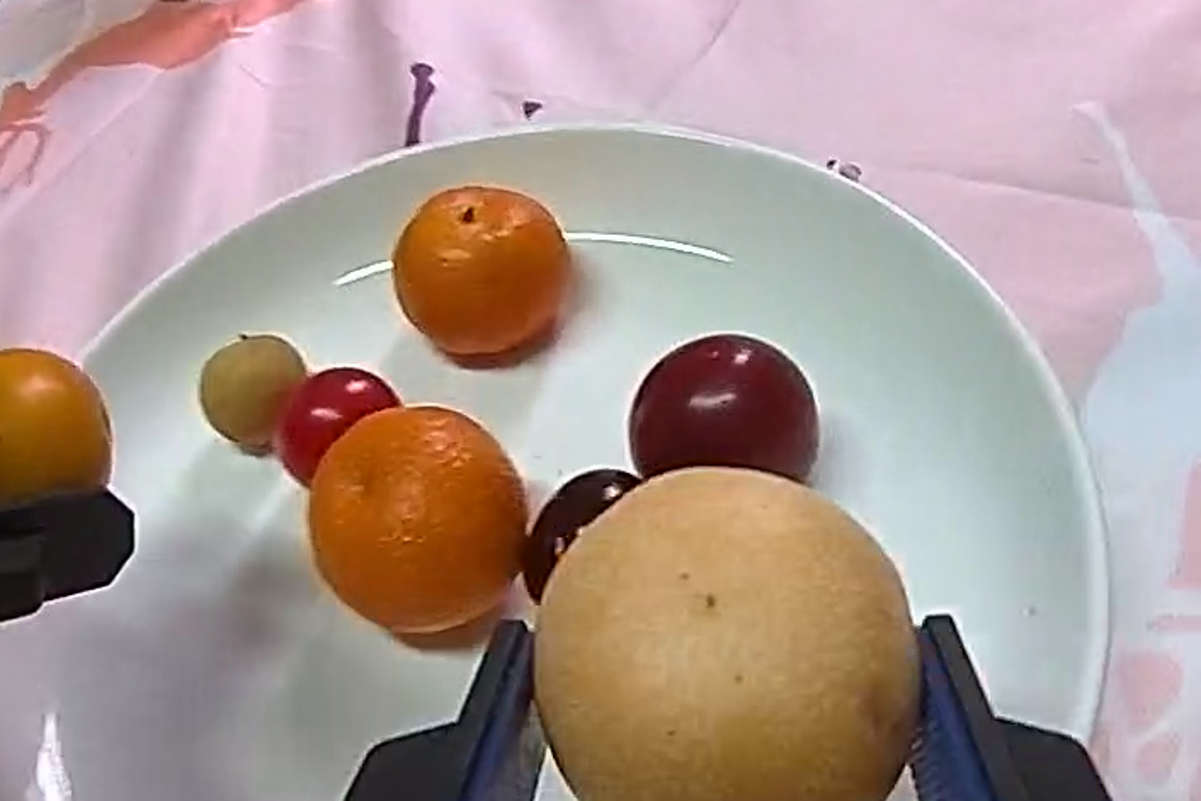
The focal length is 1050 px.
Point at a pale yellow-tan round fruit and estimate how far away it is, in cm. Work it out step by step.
Location: (722, 626)
Edge pixels: (536, 664), (917, 664)
Size in pixels = 917 − 536 = 381 px
Real size ≈ 4.0 cm
Depth = focal length × real size / size in pixels = 1050 × 4.0 / 381 = 11.0 cm
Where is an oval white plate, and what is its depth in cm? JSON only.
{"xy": [145, 727], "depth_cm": 20.2}
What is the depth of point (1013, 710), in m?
0.18
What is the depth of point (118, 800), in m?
0.19
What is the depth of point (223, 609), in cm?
22.2
